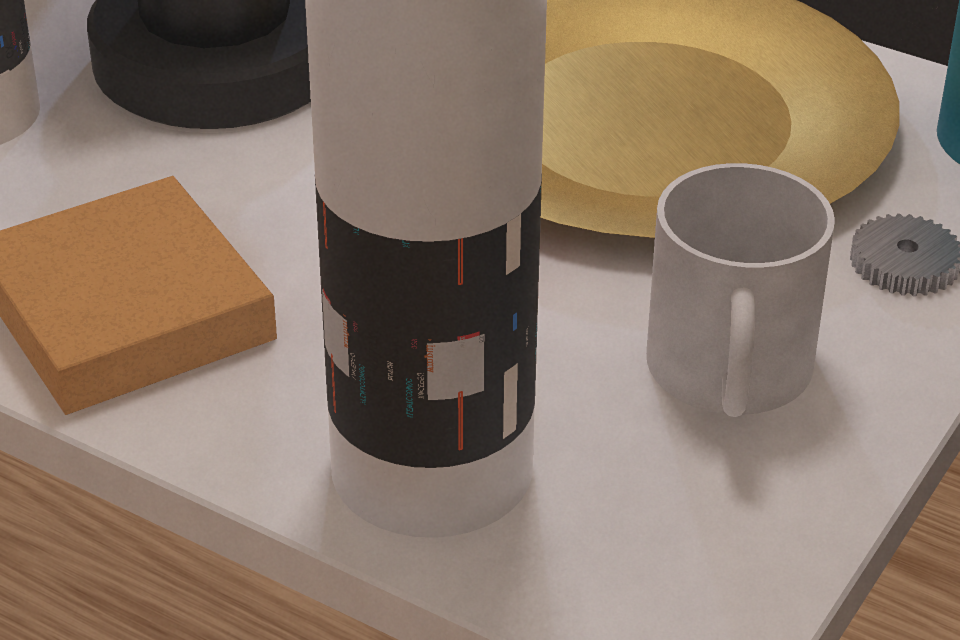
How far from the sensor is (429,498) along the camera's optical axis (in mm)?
839

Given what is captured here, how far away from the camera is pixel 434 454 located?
824mm

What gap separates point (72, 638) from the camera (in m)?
1.87

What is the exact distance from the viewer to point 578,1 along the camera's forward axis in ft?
3.84

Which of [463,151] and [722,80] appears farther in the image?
[722,80]

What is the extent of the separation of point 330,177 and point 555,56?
1.327 ft

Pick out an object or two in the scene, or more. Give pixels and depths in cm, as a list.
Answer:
- plate (701, 102): 110.6 cm
- mug (738, 298): 86.2 cm

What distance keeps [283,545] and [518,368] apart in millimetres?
128

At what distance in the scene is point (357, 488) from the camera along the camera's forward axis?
2.798ft

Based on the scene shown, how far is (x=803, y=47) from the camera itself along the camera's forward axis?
1.13 m

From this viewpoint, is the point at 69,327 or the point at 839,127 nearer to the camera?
the point at 69,327

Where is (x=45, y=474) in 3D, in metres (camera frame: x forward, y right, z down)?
(2.037, -0.435, 0.155)

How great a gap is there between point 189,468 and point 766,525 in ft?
0.82

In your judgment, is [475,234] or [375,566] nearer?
[475,234]

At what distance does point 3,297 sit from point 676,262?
12.31 inches

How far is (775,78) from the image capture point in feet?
3.69

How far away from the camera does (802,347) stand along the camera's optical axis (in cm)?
90.4

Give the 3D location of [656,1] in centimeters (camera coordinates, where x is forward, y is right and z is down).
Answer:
(117.2, 10.2, -18.3)
